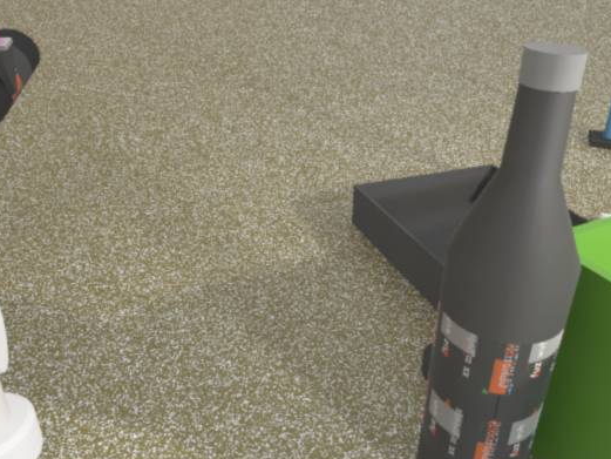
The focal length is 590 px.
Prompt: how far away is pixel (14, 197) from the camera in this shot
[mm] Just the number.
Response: 816

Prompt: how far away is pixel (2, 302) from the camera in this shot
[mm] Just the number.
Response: 607

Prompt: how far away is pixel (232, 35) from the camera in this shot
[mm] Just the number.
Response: 1826

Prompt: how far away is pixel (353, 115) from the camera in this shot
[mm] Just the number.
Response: 1160

